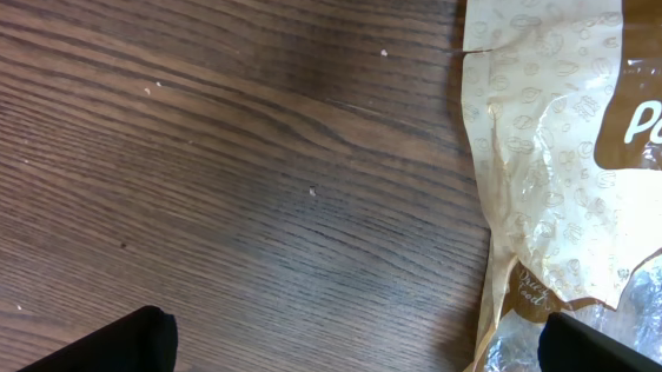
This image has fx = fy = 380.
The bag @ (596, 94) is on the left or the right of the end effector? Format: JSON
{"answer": "right"}

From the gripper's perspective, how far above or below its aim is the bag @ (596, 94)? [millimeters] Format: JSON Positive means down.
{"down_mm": -50}

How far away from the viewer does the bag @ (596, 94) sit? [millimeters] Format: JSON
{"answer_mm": 112}

